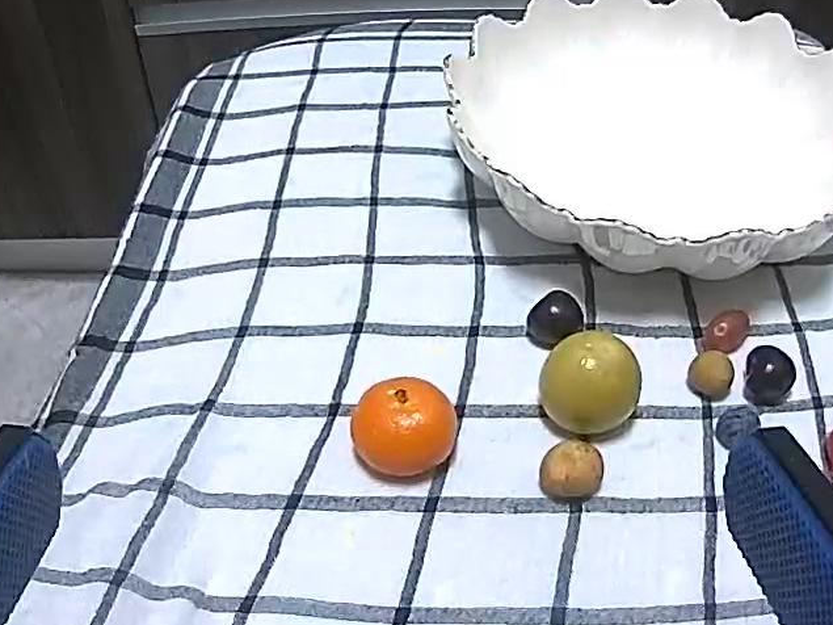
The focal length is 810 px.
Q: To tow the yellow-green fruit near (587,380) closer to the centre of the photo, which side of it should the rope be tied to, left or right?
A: Left.
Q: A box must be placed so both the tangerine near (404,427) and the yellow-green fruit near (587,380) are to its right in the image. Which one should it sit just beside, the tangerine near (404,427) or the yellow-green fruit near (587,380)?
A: The tangerine.
